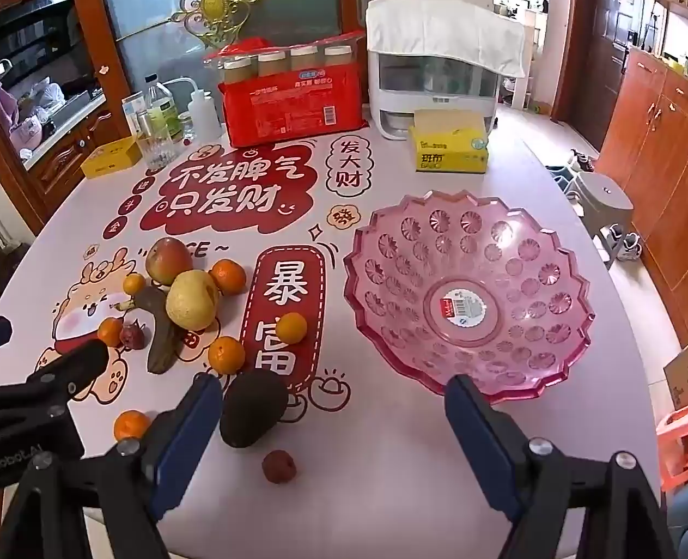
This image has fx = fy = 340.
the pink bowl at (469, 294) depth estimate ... 386 millimeters
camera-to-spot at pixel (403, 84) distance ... 536 millimeters
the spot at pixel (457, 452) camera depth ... 276 millimeters
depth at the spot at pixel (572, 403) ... 289 millimeters
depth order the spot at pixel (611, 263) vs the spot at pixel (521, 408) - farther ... the spot at pixel (611, 263)
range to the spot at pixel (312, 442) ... 291 millimeters
